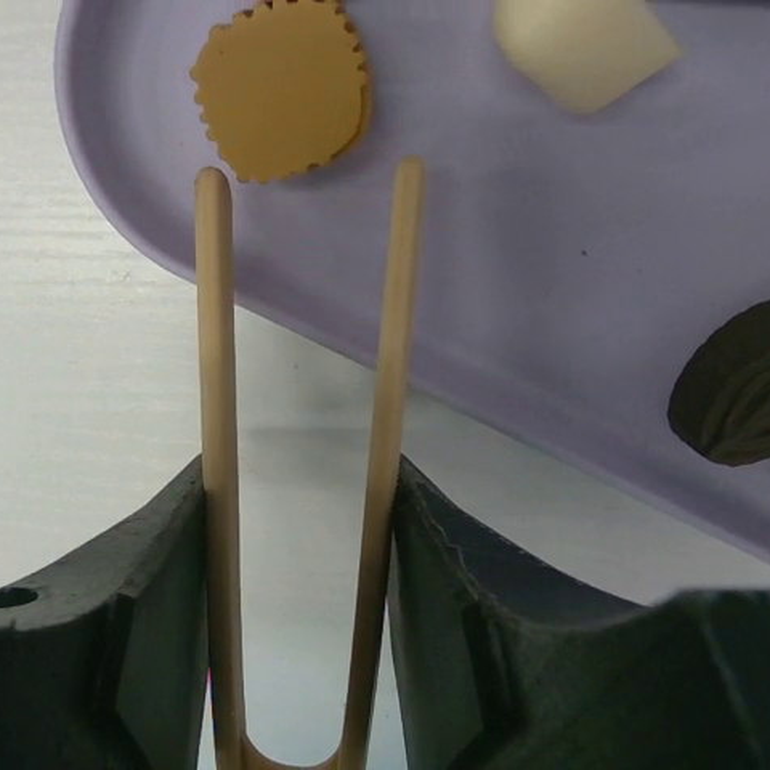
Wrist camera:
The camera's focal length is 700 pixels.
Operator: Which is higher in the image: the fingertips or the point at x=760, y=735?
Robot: The fingertips.
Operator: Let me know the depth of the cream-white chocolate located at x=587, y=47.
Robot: 4.0 inches.
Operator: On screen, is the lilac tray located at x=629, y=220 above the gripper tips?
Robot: Yes.
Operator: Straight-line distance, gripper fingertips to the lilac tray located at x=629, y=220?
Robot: 3.2 inches.
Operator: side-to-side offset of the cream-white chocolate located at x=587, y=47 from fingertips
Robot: Right by 1.7 inches.
